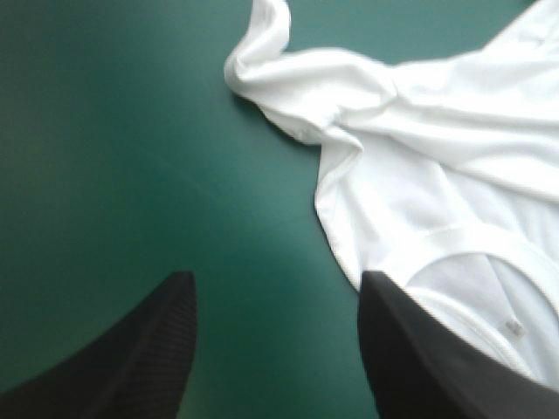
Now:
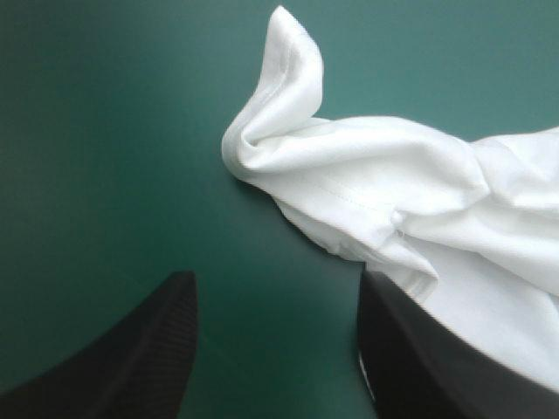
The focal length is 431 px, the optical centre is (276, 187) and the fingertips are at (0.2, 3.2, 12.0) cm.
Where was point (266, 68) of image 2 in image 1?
[253, 18]
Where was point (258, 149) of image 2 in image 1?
[247, 69]
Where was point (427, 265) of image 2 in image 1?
[356, 141]
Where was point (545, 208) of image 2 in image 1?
[434, 105]
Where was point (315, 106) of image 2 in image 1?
[285, 42]
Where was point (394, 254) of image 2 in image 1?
[335, 133]
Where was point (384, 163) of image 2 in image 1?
[330, 78]
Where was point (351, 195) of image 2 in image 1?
[308, 99]
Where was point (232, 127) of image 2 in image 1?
[231, 57]
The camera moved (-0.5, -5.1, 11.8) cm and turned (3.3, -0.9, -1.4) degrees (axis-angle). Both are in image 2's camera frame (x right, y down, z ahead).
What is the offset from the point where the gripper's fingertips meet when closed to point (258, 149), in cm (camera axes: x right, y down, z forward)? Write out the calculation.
Same point in image 1: (247, 69)
Lens distortion: small
With the camera's turn undone = (247, 69) rotated by (-3.3, 0.9, 1.4) degrees = (257, 95)
Parallax in y = 95 - 149 = -54 px
Pixels from centre = 95 - 187 = -92 px
Depth = (focal length * move down - pixels from centre * move ahead) / parallax = (431 * (-5.1) - (-92) * 11.8) / (-54) = (-2198.1 - (-1085.6)) / (-54) = -1112.5 / (-54) = 20.6 cm
Right of the camera = (x - centre x) * depth / focal length = (258 - 276) * 20.6 / 431 = -0.9 cm
Down from the camera = (y - centre y) * depth / focal length = (149 - 187) * 20.6 / 431 = -1.8 cm
Offset = (right, down, depth) - fingertips = (-0.9, -1.8, 20.6) - (0.2, 3.2, 12.0) = (-1.1, -5.0, 8.6) cm
Would the fingertips close on that exact spot? no
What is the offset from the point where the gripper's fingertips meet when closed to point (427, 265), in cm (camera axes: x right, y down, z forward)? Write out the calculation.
Same point in image 1: (356, 141)
Lens distortion: small
With the camera's turn undone = (356, 141) rotated by (-3.3, 0.9, 1.4) degrees = (363, 168)
Parallax in y = 168 - 265 = -97 px
Pixels from centre = 168 - 187 = -19 px
Depth = (focal length * move down - pixels from centre * move ahead) / parallax = (431 * (-5.1) - (-19) * 11.8) / (-97) = (-2198.1 - (-224.2)) / (-97) = -1973.9 / (-97) = 20.3 cm
Right of the camera = (x - centre x) * depth / focal length = (427 - 276) * 20.3 / 431 = 7.1 cm
Down from the camera = (y - centre y) * depth / focal length = (265 - 187) * 20.3 / 431 = 3.7 cm
Offset = (right, down, depth) - fingertips = (7.1, 3.7, 20.3) - (0.2, 3.2, 12.0) = (6.9, 0.5, 8.3) cm
Would the fingertips close on that exact spot? no
